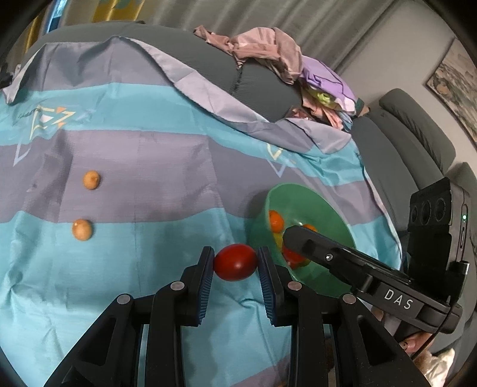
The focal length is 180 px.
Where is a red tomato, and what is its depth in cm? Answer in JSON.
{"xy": [235, 262], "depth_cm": 10.9}
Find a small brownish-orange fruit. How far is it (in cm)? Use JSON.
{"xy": [82, 229], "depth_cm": 15.5}
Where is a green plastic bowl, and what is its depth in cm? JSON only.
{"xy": [298, 204], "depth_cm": 33.1}
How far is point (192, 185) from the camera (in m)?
0.27
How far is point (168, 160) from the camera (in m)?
0.28
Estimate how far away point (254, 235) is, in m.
0.24
